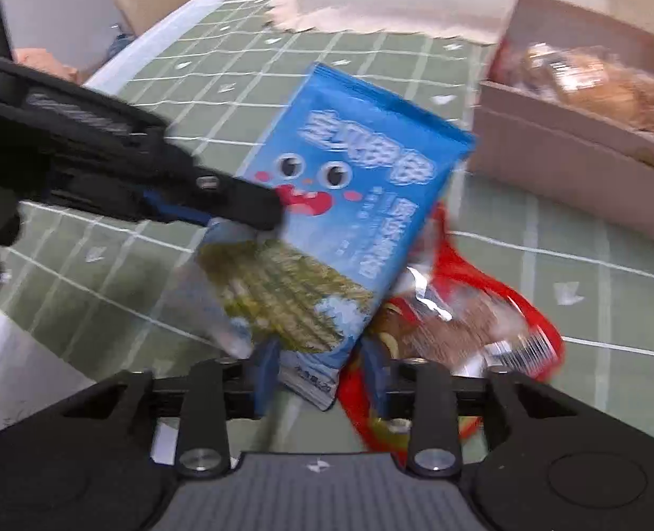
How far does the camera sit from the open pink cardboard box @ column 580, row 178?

19.2 centimetres

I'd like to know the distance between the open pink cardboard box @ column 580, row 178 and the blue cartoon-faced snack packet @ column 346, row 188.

14.3 centimetres

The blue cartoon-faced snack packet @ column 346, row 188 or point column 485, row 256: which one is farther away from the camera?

point column 485, row 256

